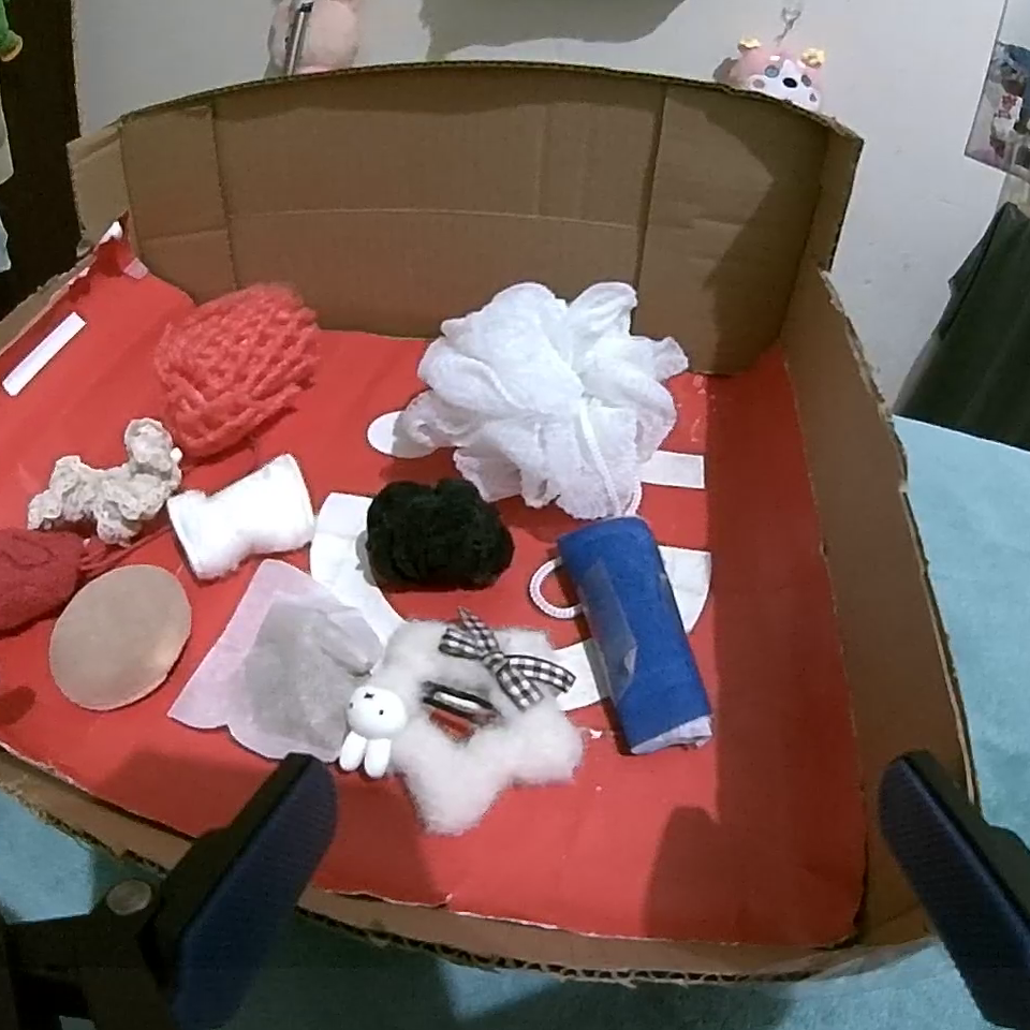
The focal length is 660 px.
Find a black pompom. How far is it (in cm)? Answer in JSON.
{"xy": [439, 535], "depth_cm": 18.5}
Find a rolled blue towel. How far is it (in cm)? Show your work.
Position in the image: (637, 643)
Endpoints: (595, 650), (682, 620)
Apparent span = √((682 − 595)² + (650 − 620)²) = 92 px
Physical span ≈ 2.6 cm
Distance from the camera = focal length × physical span / apparent span = 660 × 2.6 / 92 = 18.7 cm
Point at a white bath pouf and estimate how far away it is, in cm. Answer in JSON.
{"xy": [552, 396], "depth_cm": 19.6}
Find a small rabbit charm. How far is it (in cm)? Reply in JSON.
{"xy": [366, 723], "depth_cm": 14.9}
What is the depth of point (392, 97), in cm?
21.4
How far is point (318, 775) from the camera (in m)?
0.097
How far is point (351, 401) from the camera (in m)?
0.261
